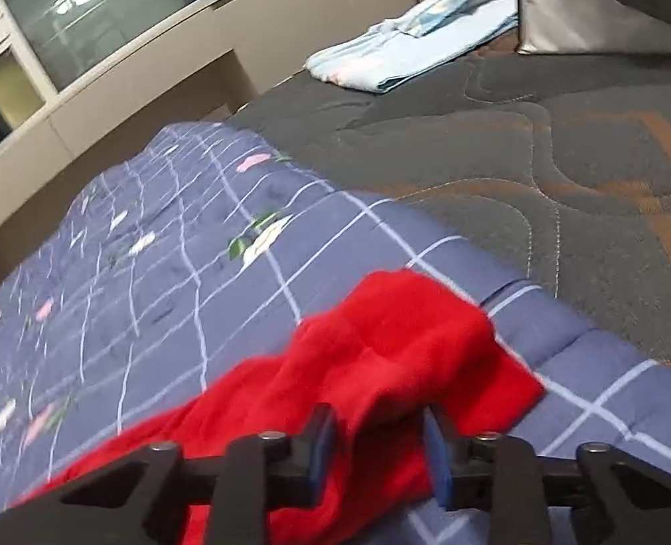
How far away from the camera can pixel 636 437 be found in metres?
0.125

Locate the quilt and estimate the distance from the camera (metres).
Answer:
(122,271), 0.517 metres

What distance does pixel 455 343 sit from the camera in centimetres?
14.4

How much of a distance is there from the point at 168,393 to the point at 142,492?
8.79 inches

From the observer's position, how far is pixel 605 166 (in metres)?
0.301

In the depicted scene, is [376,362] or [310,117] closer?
[376,362]

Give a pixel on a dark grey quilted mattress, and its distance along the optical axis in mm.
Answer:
[640, 172], 277 mm

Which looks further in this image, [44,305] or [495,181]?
[44,305]

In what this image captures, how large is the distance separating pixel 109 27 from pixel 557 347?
2.522 metres

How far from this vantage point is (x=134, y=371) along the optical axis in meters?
0.323

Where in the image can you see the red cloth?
(394, 344)

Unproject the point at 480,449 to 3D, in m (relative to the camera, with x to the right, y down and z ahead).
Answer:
(0.029, 0.035, 0.092)

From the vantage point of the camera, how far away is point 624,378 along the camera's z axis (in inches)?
5.77

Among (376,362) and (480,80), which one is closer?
(376,362)

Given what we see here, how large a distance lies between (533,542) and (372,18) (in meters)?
1.962

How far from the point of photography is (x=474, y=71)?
1.957 feet

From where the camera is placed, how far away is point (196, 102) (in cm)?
173.8

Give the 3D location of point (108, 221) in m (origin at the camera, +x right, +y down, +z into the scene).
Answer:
(-0.400, -0.093, 0.806)

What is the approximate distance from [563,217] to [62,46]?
2.451 meters

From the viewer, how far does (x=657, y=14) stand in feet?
1.127
